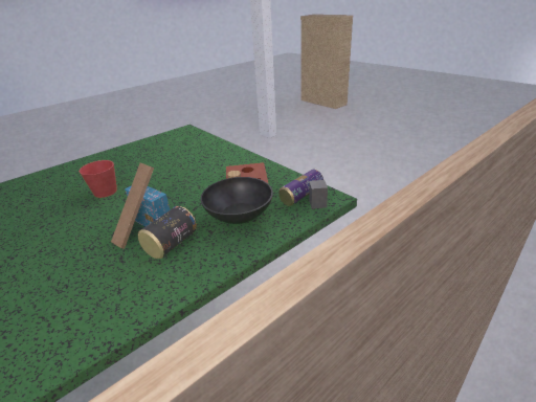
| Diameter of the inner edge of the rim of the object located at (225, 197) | 0.169 m |
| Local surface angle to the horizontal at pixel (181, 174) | 0° |
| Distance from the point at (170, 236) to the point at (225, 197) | 0.217 m |
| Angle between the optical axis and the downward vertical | 58° |
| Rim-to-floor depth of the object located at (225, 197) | 0.055 m |
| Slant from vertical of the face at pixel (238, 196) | 47° |
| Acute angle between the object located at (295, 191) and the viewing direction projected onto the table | 46° |
